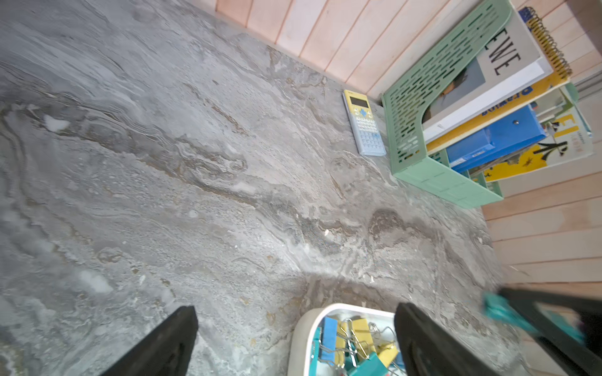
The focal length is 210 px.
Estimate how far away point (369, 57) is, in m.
0.524
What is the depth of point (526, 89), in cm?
37.5
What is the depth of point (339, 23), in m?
0.461
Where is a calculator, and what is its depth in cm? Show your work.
Position in the image: (368, 141)
Edge pixels: (352, 91), (373, 155)
Apparent span = √((373 − 352)² + (155 − 91)²) = 67 px
Actual span ≈ 16.1 cm
Distance = focal length × actual span ÷ apparent span = 210 × 16.1 ÷ 67 = 50.5 cm
